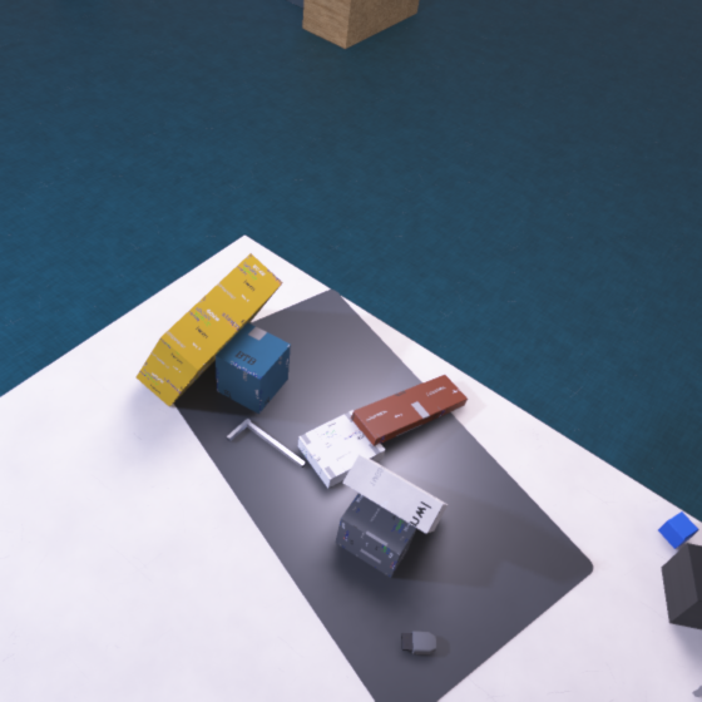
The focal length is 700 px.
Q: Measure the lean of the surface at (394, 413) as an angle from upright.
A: 82 deg.
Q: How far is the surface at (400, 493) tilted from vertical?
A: 58 deg.
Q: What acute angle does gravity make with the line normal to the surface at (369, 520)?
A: 0 deg.
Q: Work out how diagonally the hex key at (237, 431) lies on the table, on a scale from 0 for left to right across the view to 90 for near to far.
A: 37 deg.
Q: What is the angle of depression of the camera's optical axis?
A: 49 deg.
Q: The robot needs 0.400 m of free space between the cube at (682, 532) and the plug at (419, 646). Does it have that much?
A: No.
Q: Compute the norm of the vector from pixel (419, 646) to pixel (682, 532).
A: 0.292 m.
